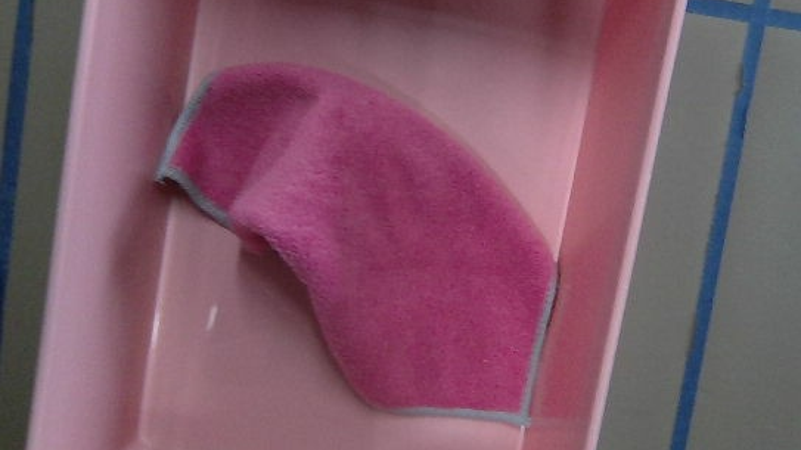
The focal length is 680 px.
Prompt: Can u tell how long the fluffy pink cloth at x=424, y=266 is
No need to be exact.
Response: 24 centimetres

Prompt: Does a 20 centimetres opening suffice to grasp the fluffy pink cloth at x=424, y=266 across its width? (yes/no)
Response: yes

